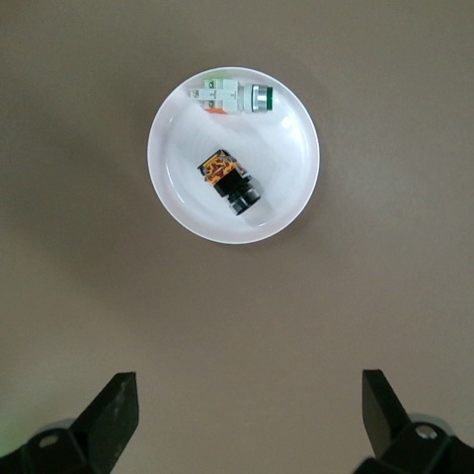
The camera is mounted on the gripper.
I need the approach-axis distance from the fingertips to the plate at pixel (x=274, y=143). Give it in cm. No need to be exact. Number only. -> 26
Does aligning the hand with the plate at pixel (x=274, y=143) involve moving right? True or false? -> true
